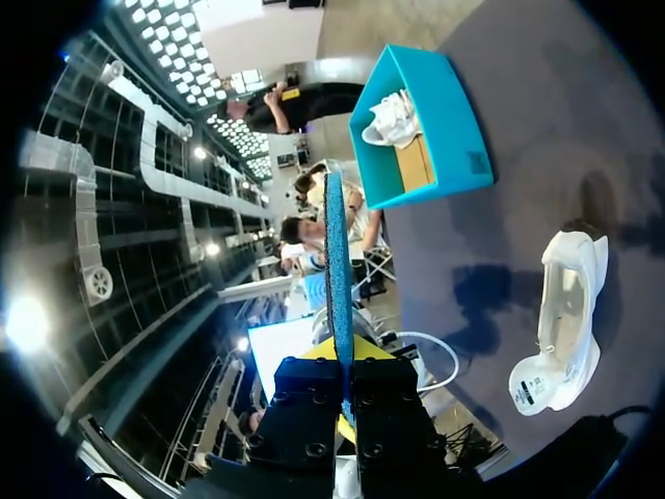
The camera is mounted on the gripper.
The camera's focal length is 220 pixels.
So how far is the point at (204, 299) from the point at (358, 128)?
[A] 22.0 feet [B] 31.0 feet
[A] 22.0 feet
Would the point at (343, 317) be more than 0.2 feet from the camera in this shot?
[A] Yes [B] No
[A] Yes
Say the depth of the point at (190, 404).
[A] 5.0 feet [B] 48.7 feet [C] 10.7 feet [D] 22.8 feet
[C] 10.7 feet
distance from camera to the point at (204, 299)?
[A] 35.0 feet [B] 17.8 feet [C] 4.6 feet [D] 9.1 feet
[B] 17.8 feet
Which one is more in the foreground, the point at (265, 218) or the point at (358, 128)?
[A] the point at (265, 218) [B] the point at (358, 128)
[B] the point at (358, 128)
